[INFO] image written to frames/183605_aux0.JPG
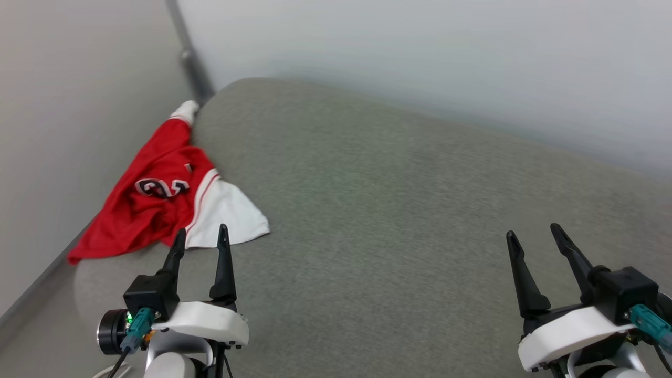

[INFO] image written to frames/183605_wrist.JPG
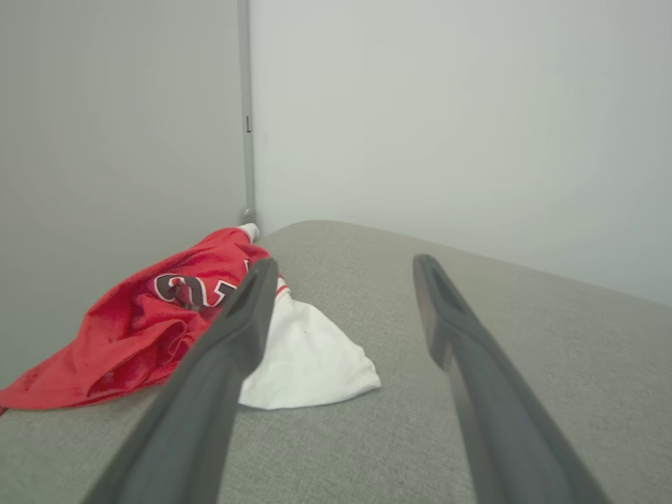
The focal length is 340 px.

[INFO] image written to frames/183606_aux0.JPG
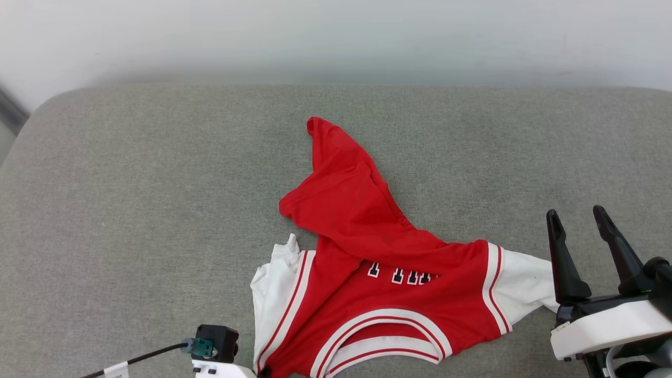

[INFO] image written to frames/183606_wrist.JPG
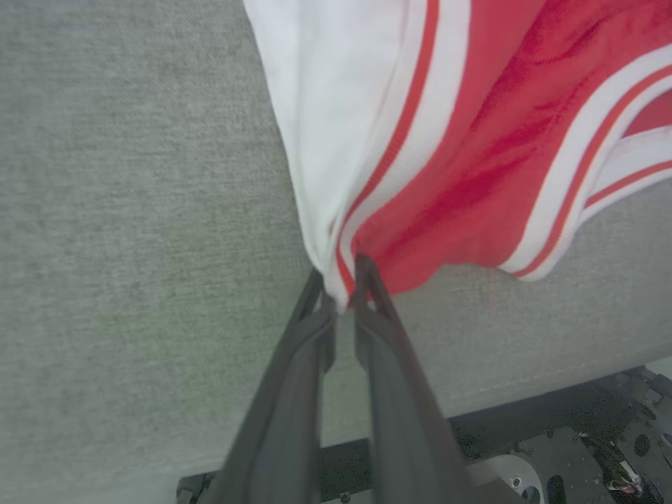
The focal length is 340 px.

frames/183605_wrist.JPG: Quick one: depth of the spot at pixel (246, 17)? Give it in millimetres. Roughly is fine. 719 mm.
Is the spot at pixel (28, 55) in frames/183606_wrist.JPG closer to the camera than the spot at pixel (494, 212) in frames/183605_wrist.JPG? Yep.
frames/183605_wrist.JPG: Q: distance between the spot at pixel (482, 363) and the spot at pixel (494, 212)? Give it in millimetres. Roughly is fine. 657 mm.
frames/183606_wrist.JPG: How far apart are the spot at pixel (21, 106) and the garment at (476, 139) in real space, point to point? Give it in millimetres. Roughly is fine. 134 mm.
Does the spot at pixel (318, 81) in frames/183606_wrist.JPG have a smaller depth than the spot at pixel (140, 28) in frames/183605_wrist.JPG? Yep.
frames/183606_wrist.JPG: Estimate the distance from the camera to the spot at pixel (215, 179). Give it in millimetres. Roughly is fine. 105 mm.
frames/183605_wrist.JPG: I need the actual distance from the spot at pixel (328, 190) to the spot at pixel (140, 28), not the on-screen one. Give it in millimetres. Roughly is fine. 450 mm.
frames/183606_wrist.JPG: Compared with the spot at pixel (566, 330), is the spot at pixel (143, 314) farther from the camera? Nope.
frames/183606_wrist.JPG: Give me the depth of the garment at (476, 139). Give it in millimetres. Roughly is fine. 107 mm.
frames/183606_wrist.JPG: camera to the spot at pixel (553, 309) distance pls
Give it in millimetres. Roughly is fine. 130 mm.
